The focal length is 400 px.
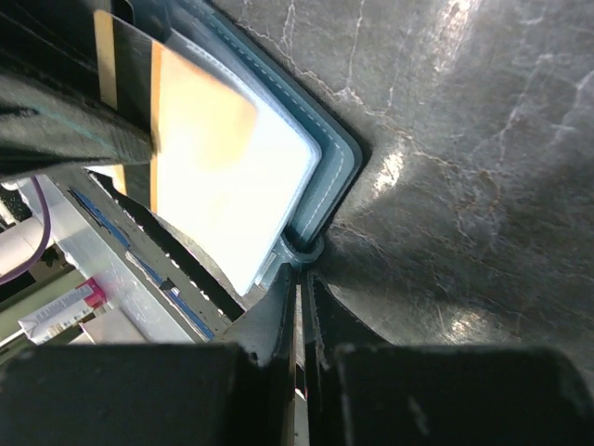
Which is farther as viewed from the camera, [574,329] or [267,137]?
[267,137]

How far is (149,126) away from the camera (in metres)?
0.140

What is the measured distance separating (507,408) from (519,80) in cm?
5.7

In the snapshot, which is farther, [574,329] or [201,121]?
[201,121]

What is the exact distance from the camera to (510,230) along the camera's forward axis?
0.083 meters

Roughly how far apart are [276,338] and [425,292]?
2.05 inches

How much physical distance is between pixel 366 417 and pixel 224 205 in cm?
11.8

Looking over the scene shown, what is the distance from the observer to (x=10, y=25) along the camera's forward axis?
0.379 feet

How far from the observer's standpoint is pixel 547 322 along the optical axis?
0.088 meters

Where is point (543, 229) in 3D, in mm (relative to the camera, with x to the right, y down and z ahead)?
(48, 1, 77)

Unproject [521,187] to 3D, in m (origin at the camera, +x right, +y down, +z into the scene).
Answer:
(0.043, -0.007, 0.076)

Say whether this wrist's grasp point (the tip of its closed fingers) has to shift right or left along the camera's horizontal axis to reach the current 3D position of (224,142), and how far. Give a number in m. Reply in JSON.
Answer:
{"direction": "left", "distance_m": 0.024}

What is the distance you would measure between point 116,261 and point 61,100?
0.355 meters

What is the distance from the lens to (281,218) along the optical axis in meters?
0.124

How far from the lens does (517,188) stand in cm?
7.7

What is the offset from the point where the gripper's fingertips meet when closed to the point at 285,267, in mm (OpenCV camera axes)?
(-5, -3, -14)

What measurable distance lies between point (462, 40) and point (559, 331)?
66mm

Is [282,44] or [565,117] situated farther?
[282,44]

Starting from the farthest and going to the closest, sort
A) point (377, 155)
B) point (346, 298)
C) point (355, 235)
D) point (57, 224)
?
point (57, 224), point (346, 298), point (355, 235), point (377, 155)

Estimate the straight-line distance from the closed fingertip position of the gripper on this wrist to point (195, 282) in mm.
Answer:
147

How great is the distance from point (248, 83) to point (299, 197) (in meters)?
0.034

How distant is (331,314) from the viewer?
0.093 m

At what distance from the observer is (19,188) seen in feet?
2.652

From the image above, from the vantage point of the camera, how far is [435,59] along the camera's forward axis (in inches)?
2.95

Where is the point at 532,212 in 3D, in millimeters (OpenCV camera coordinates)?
(46, -2, 77)

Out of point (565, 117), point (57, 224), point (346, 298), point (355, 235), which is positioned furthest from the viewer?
point (57, 224)

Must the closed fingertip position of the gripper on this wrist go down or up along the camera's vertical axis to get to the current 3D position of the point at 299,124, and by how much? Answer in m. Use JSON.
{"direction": "up", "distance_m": 0.043}
